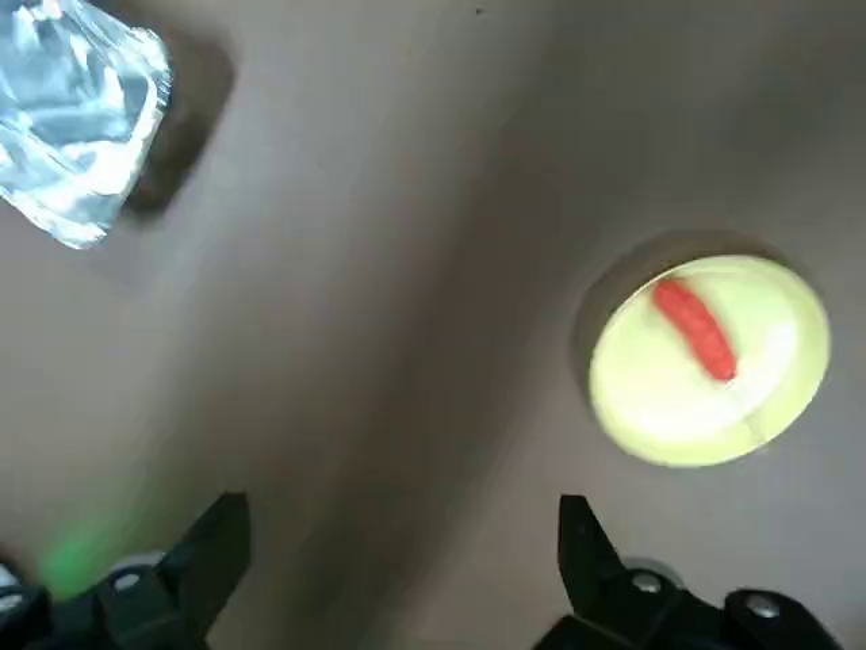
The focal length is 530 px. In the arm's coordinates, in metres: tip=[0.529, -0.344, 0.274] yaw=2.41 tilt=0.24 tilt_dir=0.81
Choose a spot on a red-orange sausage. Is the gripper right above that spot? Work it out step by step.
Red-orange sausage: pixel (686, 312)
Spot straight below the gripper: (433, 272)
Error right in the picture ≈ 0.193 m
Error up in the picture ≈ -0.025 m
Picture right, in the arm's axes = (cos(yaw), sin(yaw)) = (cos(2.41), sin(2.41)) = (-0.744, 0.668)
Picture up, in the arm's axes = (-sin(yaw), cos(yaw)) = (-0.668, -0.744)
Move = error right · picture right + error up · picture up = 0.193 · (-0.744, 0.668) + (-0.025) · (-0.668, -0.744) = (-0.127, 0.148) m
New position = tip + move = (0.529, -0.344) + (-0.127, 0.148) = (0.402, -0.196) m
Distance to move = √((-0.127)² + 0.148²) = 0.195 m
Lined up (within 0.02 m)? 0.195 ≥ 0.02, so no
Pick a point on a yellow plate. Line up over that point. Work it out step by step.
Yellow plate: pixel (666, 412)
Spot straight below the gripper: (433, 272)
Error right in the picture ≈ 0.201 m
Error up in the picture ≈ -0.123 m
Picture right, in the arm's axes = (cos(yaw), sin(yaw)) = (cos(2.41), sin(2.41)) = (-0.744, 0.668)
Picture up, in the arm's axes = (-sin(yaw), cos(yaw)) = (-0.668, -0.744)
Move = error right · picture right + error up · picture up = 0.201 · (-0.744, 0.668) + (-0.123) · (-0.668, -0.744) = (-0.067, 0.226) m
New position = tip + move = (0.529, -0.344) + (-0.067, 0.226) = (0.462, -0.118) m
Distance to move = √((-0.067)² + 0.226²) = 0.236 m
Lined up already (within 0.02 m)? 0.236 ≥ 0.02, so no
